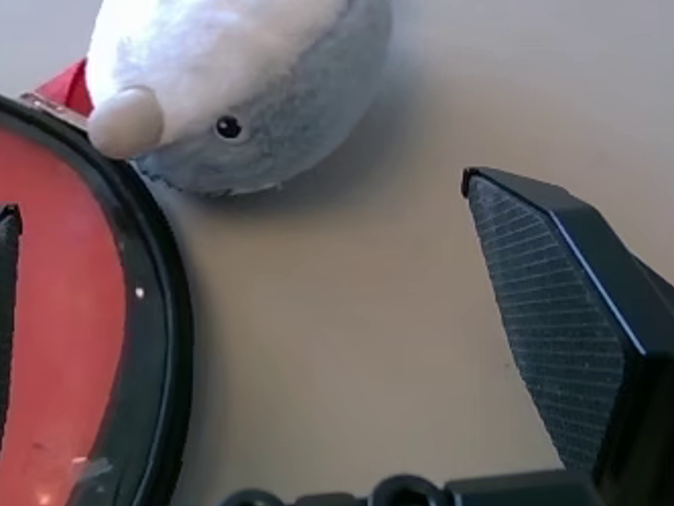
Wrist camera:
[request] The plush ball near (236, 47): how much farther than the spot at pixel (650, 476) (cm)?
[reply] 10.7 cm.
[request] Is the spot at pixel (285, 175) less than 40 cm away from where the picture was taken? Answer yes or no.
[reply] Yes.
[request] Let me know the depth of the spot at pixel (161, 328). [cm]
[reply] 20.2 cm.
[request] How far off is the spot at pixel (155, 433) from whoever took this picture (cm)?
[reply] 19.0 cm.
